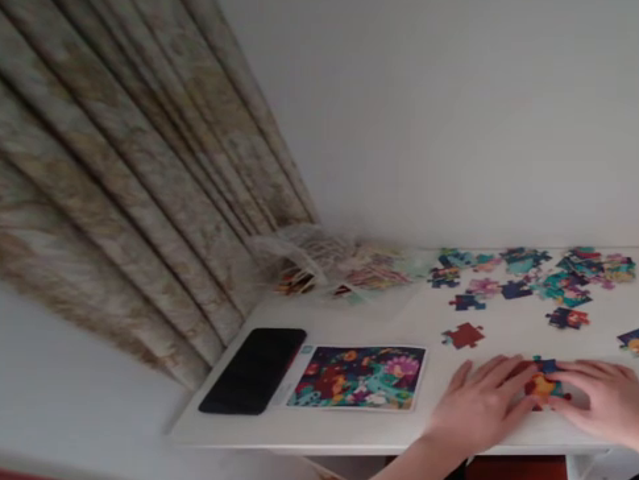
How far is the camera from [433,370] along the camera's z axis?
49.6cm

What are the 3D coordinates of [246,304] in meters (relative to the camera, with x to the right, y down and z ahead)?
(-0.104, 0.130, 0.701)

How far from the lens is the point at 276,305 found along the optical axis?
2.307ft

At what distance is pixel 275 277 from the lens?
30.26 inches

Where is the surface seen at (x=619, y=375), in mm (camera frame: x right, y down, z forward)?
(317, 191, 356)

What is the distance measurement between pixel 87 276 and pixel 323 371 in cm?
26.4

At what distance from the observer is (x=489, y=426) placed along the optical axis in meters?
0.36

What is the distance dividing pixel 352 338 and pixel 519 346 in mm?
237

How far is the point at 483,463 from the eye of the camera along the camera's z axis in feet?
2.95

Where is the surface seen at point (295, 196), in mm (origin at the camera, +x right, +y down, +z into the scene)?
(-27, -84, 742)

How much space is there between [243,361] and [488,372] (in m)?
0.34

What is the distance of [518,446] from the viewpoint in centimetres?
35.2

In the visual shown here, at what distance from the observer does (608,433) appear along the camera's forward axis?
0.30 m

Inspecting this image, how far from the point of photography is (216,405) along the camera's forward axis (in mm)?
562

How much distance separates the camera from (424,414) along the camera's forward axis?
443 mm
